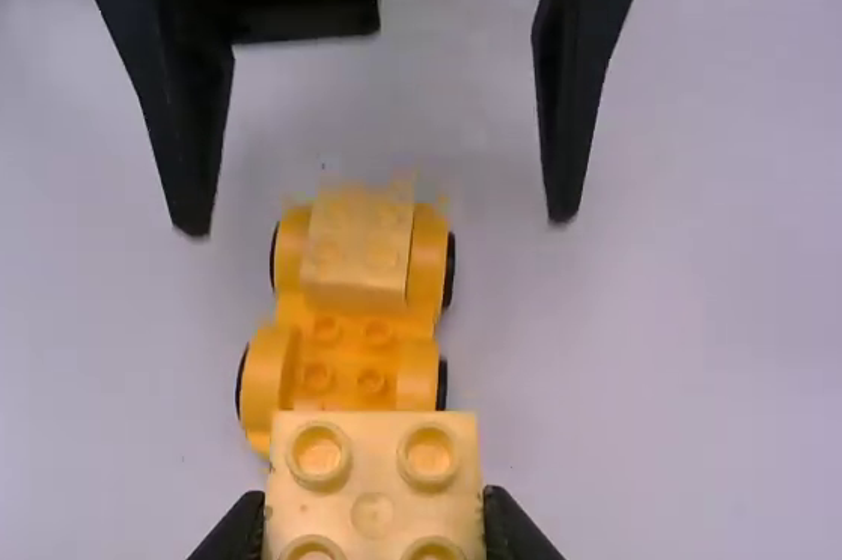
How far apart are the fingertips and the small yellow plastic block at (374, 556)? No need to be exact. 13 mm
